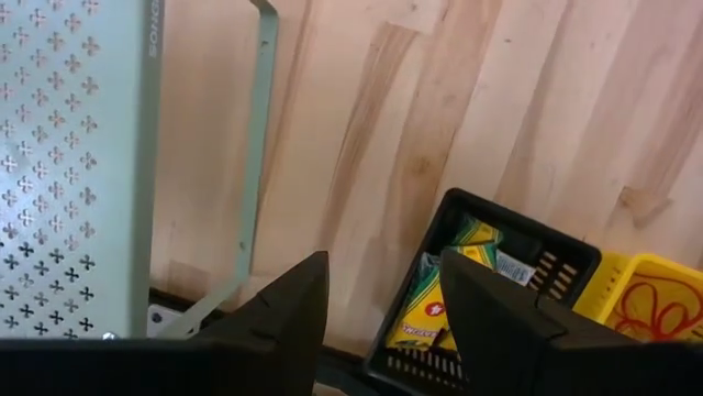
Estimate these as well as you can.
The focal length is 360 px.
(1) Tell me the distance from the viewpoint to point (207, 43). Tell me briefly.
Solution: About 28.8 centimetres from the camera.
(2) How far off is point (468, 103) from whoever took this picture? Tell me briefly.
Solution: About 27.7 centimetres from the camera.
(3) How much distance separates the camera from point (612, 299)? Answer in a sentence.
Solution: Point (612, 299) sits about 23.9 centimetres away.
(4) Compute the depth of point (20, 29) in camera coordinates. Answer in a sentence.
Solution: It's roughly 14.7 centimetres from the lens.
(5) Could you estimate how far point (338, 193) is from the camera? Answer in a sentence.
Solution: Its depth is about 30.2 centimetres.
(6) How far off is point (385, 91) from whoever took this picture? Answer in a sentence.
Solution: The depth is 28.2 centimetres.
(7) How far is point (338, 193) from point (20, 29)? Tell me briefly.
Solution: Best guess: 21.0 centimetres.
